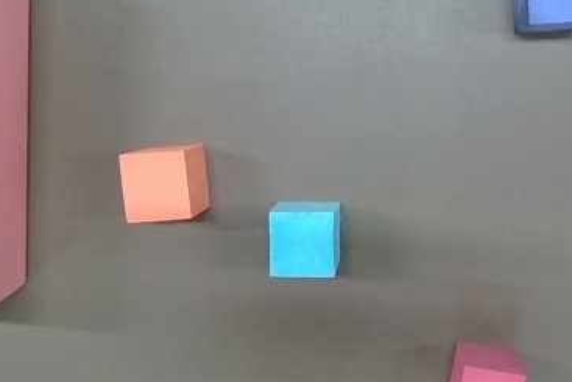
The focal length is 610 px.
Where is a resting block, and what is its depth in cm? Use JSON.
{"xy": [304, 229], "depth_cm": 53.5}
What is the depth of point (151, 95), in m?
0.58
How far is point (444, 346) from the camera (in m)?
0.62
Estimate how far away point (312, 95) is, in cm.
58.0
